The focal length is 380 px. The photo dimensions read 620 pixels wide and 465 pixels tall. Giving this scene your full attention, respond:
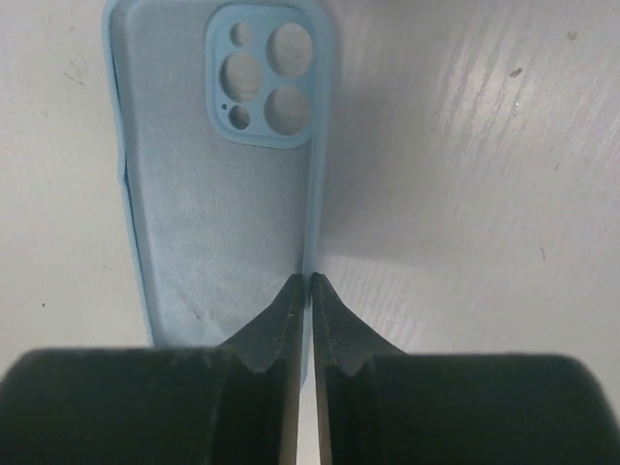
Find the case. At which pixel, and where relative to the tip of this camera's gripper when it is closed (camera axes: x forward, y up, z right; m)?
[218, 213], offset (0.015, 0.028, -0.039)

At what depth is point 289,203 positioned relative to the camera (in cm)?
15.5

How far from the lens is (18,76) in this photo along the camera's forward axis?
15.4 cm

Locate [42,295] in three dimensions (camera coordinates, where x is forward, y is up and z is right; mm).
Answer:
(215, -34, -155)

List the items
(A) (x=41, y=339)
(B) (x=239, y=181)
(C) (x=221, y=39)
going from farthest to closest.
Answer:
(A) (x=41, y=339) > (B) (x=239, y=181) > (C) (x=221, y=39)

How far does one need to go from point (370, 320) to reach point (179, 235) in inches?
3.80

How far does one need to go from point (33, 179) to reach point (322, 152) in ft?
0.46

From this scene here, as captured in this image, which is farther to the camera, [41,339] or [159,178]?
[41,339]

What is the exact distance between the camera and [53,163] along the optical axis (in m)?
0.17

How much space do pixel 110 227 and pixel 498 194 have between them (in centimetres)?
17.1

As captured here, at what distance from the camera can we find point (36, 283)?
0.21 meters

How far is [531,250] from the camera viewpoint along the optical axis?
0.474ft

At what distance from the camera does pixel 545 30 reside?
11.2cm

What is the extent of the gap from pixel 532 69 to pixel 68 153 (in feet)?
0.61

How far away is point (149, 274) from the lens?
190 mm

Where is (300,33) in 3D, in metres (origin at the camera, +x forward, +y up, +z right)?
(0.125, 0.068, -0.003)

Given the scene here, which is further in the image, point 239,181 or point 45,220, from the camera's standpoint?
point 45,220

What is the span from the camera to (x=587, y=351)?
0.16m
